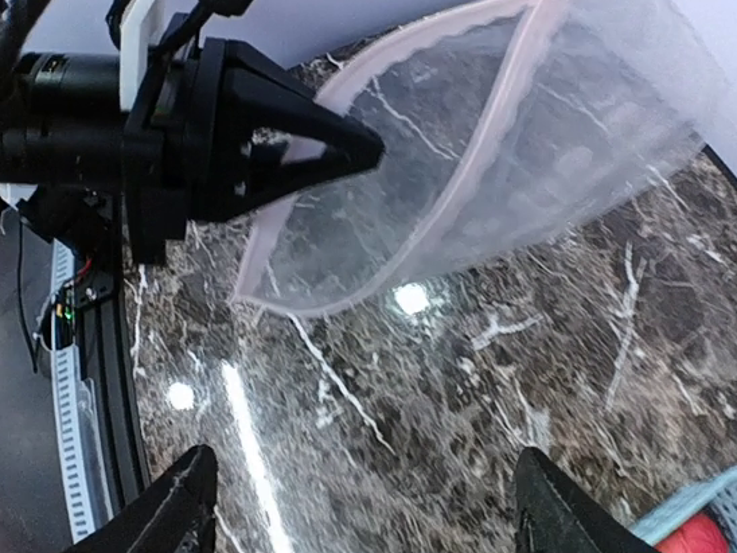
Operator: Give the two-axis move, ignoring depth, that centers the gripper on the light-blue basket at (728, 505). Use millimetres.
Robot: right: 273; down: 191
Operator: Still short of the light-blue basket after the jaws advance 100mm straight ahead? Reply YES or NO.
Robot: NO
